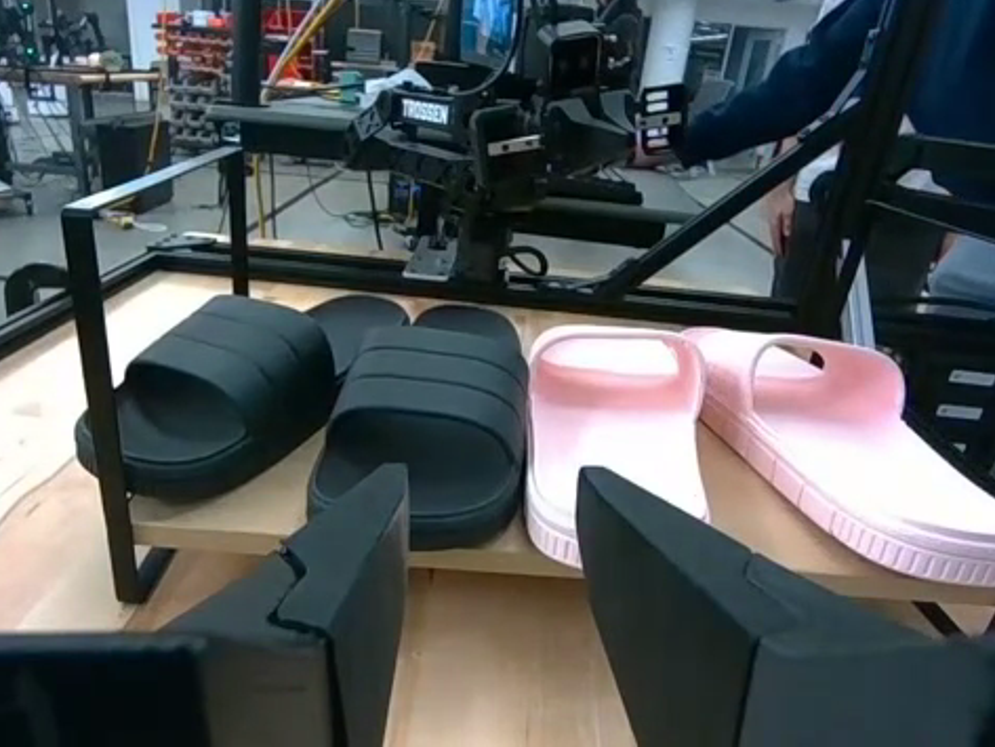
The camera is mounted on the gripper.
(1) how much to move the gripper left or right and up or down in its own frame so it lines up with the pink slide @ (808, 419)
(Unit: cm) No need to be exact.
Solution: right 21, then down 11
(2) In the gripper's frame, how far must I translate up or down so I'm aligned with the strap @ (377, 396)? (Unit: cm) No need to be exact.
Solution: down 6
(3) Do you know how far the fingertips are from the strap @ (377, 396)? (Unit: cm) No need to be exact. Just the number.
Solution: 21
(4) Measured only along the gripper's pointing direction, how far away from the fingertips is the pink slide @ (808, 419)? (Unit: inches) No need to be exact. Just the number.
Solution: 11
